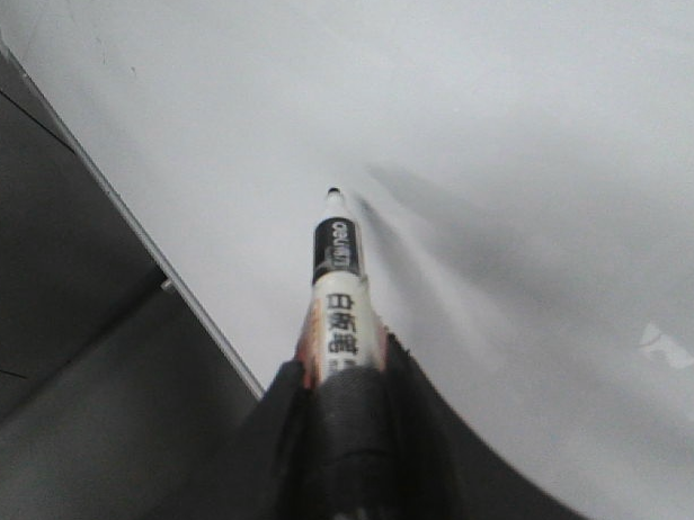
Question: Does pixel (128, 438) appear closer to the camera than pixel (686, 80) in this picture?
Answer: No

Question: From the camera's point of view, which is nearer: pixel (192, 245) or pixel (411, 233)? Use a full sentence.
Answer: Looking at pixel (192, 245) and pixel (411, 233), the camera sits closer to pixel (411, 233).

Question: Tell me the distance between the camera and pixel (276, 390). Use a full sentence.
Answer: The scene depth at pixel (276, 390) is 3.9 inches.

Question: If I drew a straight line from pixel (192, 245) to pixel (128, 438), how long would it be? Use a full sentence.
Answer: The Euclidean distance from pixel (192, 245) to pixel (128, 438) measures 35.5 inches.

